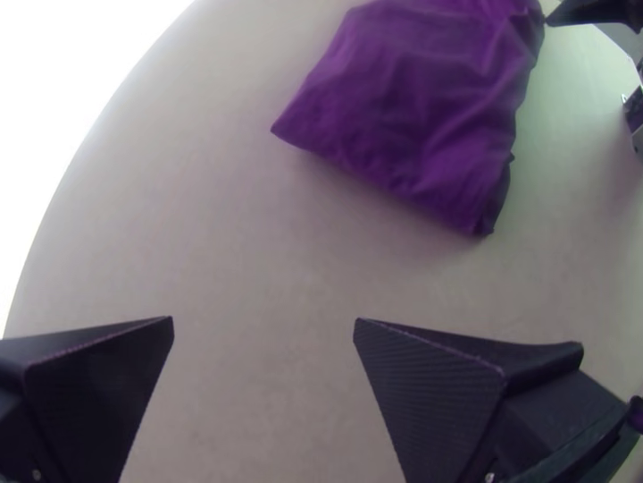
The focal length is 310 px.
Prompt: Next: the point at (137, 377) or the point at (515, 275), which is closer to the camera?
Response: the point at (137, 377)

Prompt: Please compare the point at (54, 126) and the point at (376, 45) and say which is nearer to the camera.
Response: the point at (376, 45)

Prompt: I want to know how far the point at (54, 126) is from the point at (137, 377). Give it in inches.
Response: 17.8 inches

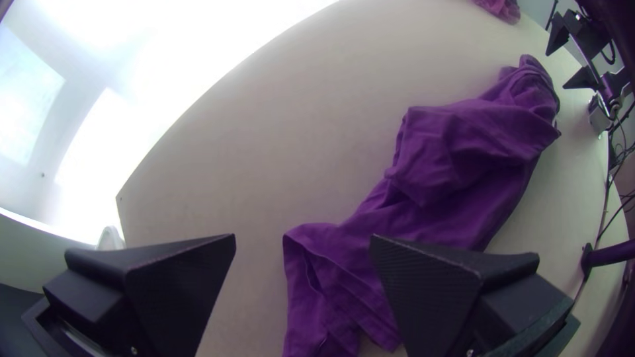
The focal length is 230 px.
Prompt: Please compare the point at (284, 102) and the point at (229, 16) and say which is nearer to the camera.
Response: the point at (284, 102)

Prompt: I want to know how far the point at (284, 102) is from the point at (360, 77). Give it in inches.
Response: 5.0 inches

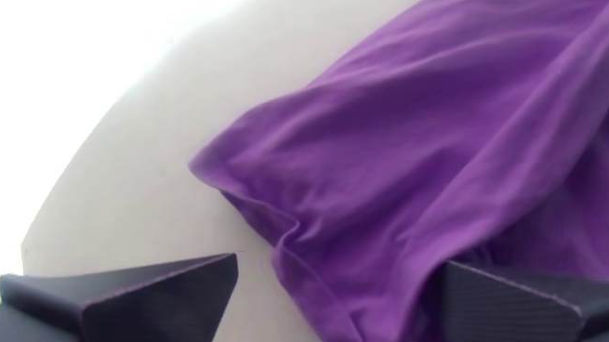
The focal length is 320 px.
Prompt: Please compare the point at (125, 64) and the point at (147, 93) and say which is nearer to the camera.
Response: the point at (147, 93)

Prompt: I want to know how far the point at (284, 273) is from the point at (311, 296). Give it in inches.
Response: 0.6 inches

